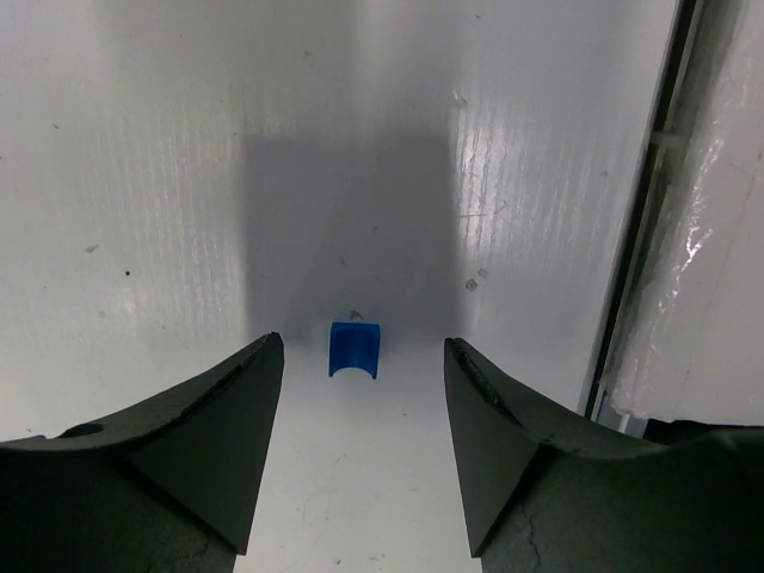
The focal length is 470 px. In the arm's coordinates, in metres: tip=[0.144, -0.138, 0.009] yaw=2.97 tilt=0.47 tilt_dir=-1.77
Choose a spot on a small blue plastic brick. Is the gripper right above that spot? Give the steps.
Small blue plastic brick: pixel (353, 340)
Where the gripper would land: (362, 338)
Gap right in the image: about -0.003 m
Gap up in the image: about -0.001 m
Image right, in the arm's axes = (cos(yaw), sin(yaw)) = (cos(2.97), sin(2.97)) = (-0.985, 0.171)
Image up, in the arm's axes = (-sin(yaw), cos(yaw)) = (-0.171, -0.985)
Move = gap right * image right + gap up * image up = -0.003 * (-0.985, 0.171) + (-0.001) * (-0.171, -0.985) = (0.003, 0.000) m
Goal = tip + move = (0.144, -0.138) + (0.003, 0.000) = (0.147, -0.138) m
Distance to move = sqrt(0.003^2 + 0.000^2) = 0.003 m
Lined up (within 0.02 m)? 0.003 < 0.02, so yes
